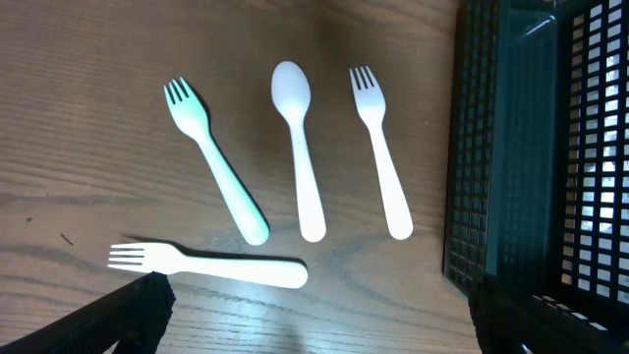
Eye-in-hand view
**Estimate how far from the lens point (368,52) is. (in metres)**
0.291 m.

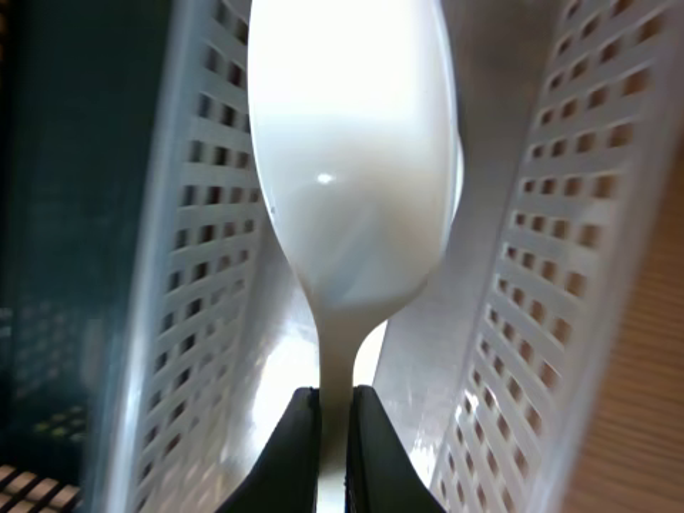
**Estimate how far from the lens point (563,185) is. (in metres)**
0.150 m.

